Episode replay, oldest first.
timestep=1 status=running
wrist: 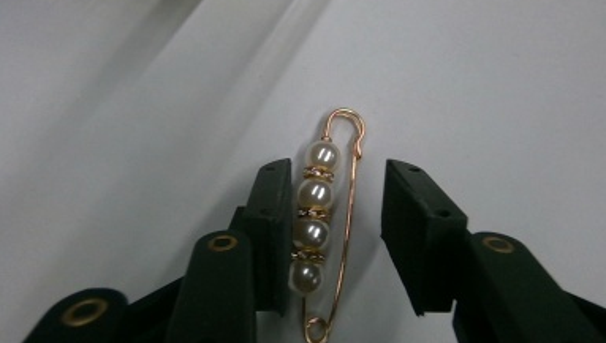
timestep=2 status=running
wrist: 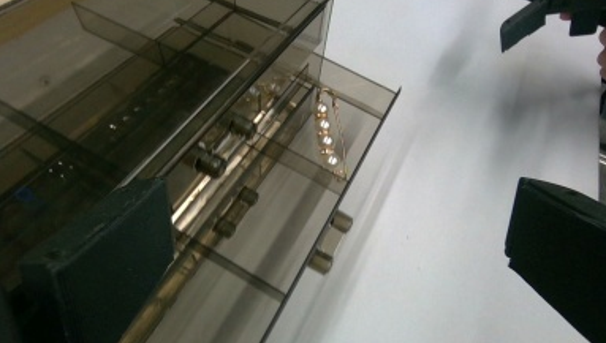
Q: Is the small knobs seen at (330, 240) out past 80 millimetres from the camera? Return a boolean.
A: true
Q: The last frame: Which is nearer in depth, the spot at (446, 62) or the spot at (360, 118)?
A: spot at (360, 118)
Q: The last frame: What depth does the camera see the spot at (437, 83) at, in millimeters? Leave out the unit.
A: 331
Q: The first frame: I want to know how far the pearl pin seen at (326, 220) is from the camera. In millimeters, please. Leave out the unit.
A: 113
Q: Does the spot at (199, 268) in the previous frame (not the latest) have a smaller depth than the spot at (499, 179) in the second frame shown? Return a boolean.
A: true
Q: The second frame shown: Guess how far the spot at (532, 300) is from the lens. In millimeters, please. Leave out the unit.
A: 226
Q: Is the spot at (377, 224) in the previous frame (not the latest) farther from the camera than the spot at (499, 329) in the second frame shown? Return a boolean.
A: false
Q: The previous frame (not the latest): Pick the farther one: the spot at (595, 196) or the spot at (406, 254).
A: spot at (595, 196)
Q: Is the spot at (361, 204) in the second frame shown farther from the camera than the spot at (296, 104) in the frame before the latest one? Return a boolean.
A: true
